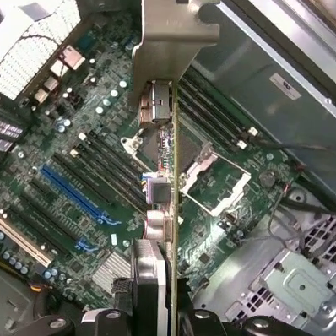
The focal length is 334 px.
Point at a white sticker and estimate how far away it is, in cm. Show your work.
Pixel: (285, 84)
Endpoints: (272, 75), (297, 98)
Size in the image = √((297 − 272)² + (98 − 75)²) = 34 px
True size ≈ 3.1 cm
Depth = focal length × true size ÷ size in the image = 334 × 3.1 ÷ 34 = 30.5 cm
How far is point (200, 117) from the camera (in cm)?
39.7
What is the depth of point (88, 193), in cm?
39.8
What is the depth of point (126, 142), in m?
0.397
